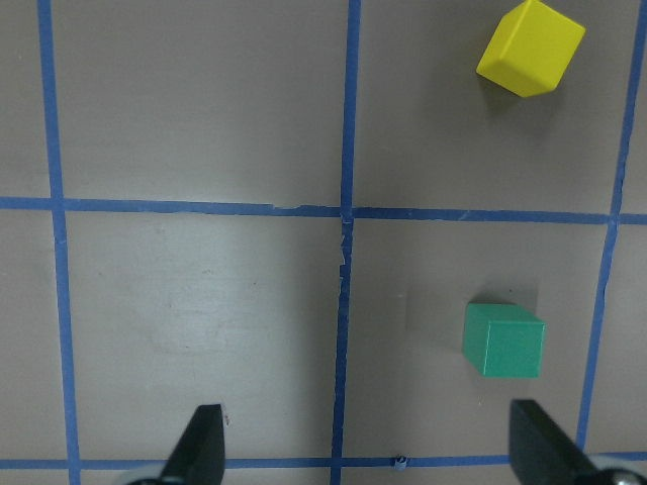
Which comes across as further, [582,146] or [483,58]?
[582,146]

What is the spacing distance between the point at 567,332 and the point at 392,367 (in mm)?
167

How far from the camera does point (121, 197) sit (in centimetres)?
38.6

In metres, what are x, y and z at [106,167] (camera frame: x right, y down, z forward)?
(-0.179, -0.063, 0.381)

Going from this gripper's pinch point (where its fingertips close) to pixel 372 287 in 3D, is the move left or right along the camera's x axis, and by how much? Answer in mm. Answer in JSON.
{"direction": "right", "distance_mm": 29}

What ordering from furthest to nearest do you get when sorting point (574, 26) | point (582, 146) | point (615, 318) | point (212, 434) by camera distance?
point (615, 318)
point (582, 146)
point (574, 26)
point (212, 434)

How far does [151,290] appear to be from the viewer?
15.83 inches

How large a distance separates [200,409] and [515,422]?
95mm

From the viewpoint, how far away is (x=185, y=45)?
1.211 ft

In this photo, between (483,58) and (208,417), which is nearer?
(208,417)

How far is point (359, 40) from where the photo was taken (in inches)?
14.87

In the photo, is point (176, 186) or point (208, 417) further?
point (176, 186)

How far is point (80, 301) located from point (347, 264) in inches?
9.07

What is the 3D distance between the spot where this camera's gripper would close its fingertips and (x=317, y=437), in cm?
30.5

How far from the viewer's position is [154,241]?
15.54 inches

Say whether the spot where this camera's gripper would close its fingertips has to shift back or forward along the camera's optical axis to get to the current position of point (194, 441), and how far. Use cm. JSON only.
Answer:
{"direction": "back", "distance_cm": 3.8}

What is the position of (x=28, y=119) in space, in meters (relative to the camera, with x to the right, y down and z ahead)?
(-0.236, -0.099, 0.370)

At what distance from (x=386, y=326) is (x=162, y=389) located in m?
0.209

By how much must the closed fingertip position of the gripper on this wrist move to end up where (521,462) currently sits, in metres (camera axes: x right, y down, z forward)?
(0.044, 0.006, -0.024)

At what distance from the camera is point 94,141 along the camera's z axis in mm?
377

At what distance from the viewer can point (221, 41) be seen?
370mm

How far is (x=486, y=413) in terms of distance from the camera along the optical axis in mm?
446

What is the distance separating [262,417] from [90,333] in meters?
0.169

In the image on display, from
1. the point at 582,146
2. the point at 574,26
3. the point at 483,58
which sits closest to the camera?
the point at 574,26

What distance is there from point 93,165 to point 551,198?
389 millimetres

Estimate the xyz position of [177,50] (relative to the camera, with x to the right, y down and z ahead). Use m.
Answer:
(-0.117, -0.153, 0.369)

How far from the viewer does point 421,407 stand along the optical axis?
1.444ft
